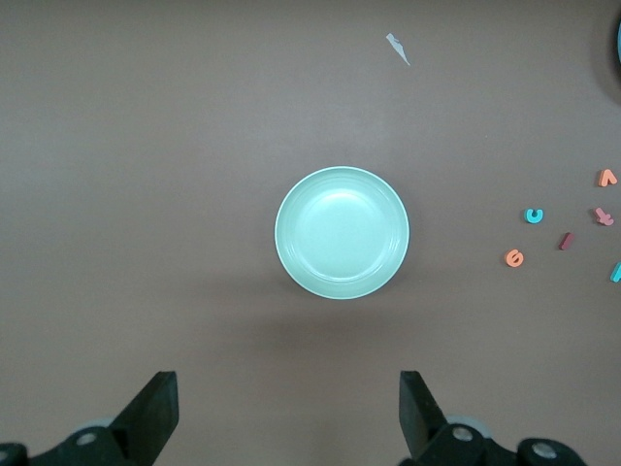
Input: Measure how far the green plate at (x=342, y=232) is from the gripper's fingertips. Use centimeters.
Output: 41.5
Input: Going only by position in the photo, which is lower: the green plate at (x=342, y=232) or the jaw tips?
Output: the jaw tips
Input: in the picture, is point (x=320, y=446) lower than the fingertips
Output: yes
